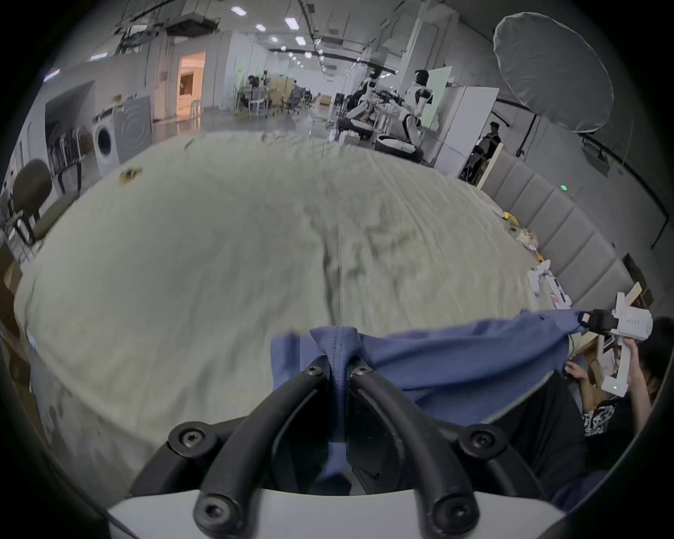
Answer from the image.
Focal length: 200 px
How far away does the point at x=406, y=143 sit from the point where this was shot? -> 2438 mm
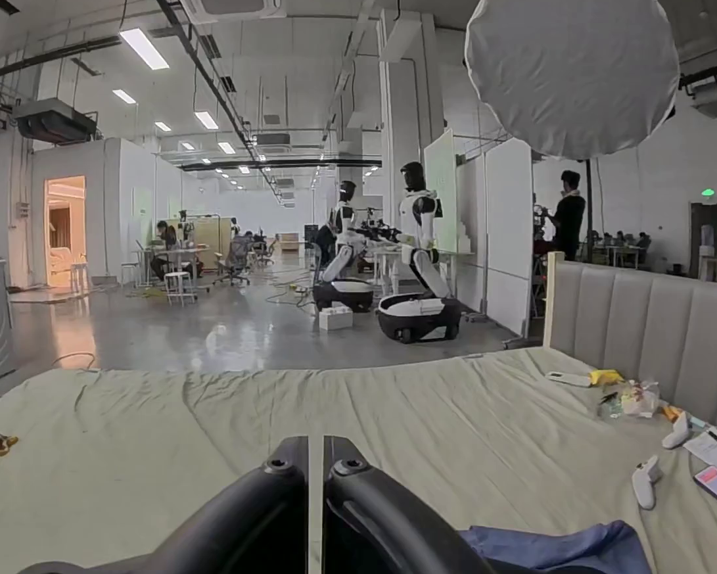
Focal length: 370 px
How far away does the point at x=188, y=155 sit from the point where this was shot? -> 7507 mm
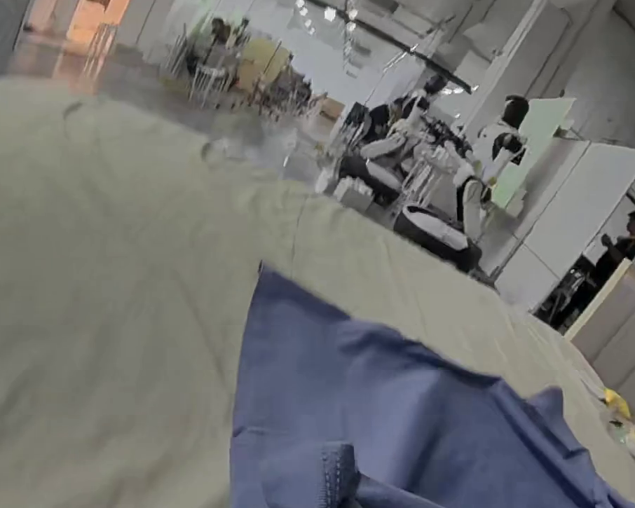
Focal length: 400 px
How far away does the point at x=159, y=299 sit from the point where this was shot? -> 364 mm
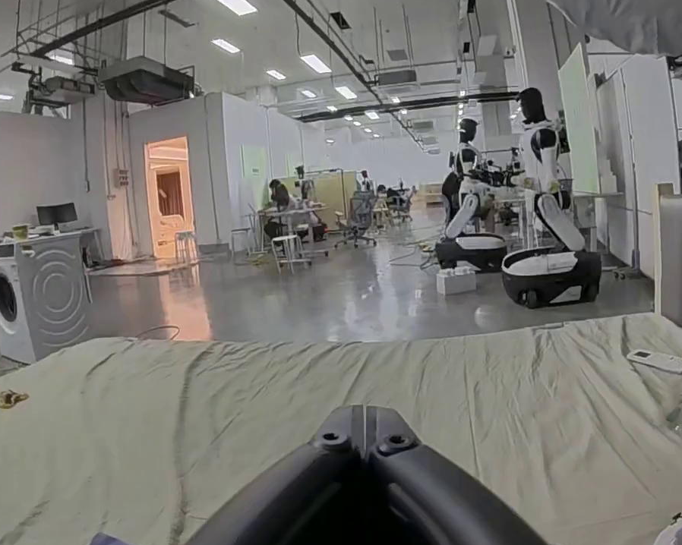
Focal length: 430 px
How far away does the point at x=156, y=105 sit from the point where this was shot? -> 7585 mm
